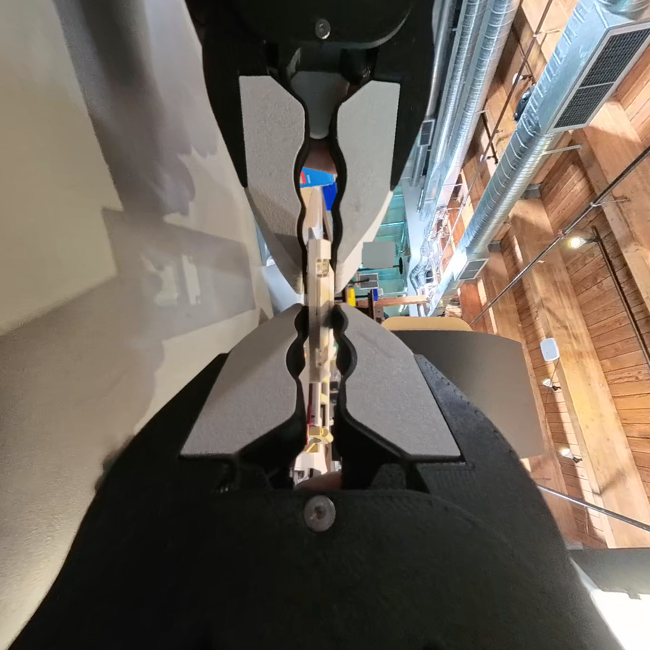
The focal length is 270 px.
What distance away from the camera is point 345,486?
0.114m

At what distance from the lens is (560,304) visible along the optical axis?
10.771 ft

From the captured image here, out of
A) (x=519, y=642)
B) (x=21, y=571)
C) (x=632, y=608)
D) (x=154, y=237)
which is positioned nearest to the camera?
(x=519, y=642)

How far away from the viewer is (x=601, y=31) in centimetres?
171.3

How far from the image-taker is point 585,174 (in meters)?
2.869

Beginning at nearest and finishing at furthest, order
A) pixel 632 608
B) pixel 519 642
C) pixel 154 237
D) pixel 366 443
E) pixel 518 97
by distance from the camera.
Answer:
pixel 519 642
pixel 366 443
pixel 154 237
pixel 632 608
pixel 518 97

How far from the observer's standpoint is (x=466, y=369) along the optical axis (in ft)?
2.096

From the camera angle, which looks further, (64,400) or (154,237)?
(154,237)

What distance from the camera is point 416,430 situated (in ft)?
0.226

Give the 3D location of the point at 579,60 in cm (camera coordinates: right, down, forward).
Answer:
(176.4, -183.4, 189.3)

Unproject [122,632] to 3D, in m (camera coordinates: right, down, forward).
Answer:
(-0.028, 0.043, 0.038)

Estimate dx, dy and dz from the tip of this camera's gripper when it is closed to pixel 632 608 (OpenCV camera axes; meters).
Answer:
(0.529, 0.496, 0.324)

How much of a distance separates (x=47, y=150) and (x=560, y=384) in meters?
4.258

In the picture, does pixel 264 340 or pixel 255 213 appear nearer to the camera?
pixel 264 340

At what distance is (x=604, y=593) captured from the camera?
19.75 inches

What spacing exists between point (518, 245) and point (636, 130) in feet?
4.645

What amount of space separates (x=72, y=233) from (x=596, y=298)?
4.221m

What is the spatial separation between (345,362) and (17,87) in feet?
0.498

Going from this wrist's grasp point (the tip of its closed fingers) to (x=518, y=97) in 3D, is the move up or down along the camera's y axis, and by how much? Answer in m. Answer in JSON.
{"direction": "up", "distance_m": 3.008}

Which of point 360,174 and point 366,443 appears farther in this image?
point 360,174

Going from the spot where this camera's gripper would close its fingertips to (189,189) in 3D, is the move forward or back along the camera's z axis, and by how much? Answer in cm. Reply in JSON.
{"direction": "forward", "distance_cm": 4.7}

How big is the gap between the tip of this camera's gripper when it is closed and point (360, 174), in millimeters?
65

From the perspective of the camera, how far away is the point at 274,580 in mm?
42

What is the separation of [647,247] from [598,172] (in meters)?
0.849

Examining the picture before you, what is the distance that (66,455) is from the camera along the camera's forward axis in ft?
0.340

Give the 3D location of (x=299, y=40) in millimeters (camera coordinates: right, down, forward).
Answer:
(-10, -108, 104)

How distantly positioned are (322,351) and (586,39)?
3.088 m
